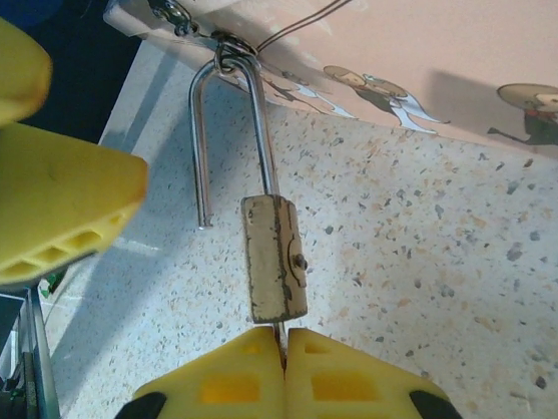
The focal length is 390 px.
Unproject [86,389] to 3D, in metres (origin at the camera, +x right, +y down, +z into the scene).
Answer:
(-0.137, 0.128, 0.279)

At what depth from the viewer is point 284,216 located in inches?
3.43

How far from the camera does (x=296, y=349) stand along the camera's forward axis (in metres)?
0.08

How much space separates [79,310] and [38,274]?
0.846 ft

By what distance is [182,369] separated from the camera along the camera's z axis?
72mm

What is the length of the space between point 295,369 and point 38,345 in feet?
1.56

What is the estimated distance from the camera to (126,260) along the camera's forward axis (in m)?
0.31

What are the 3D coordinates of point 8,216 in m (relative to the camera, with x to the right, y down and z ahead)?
(-0.086, 0.002, 0.123)

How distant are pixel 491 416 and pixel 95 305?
0.32 metres

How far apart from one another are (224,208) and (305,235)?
0.07 m

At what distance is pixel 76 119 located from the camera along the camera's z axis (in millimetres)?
655

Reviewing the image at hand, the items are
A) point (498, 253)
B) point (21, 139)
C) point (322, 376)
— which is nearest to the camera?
point (322, 376)

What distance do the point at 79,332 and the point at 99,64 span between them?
0.50 m

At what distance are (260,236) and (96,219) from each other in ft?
0.21

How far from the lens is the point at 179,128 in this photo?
1.041 feet

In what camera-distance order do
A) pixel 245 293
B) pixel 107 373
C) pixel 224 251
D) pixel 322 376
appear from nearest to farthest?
pixel 322 376 < pixel 245 293 < pixel 224 251 < pixel 107 373

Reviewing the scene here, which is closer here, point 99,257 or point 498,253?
point 498,253

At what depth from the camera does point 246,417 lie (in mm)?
59

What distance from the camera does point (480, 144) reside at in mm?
107

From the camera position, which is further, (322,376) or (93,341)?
(93,341)

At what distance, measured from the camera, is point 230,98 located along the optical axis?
255 millimetres

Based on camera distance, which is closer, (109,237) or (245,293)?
(109,237)

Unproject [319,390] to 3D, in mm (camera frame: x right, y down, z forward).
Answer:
(7, 33, 71)
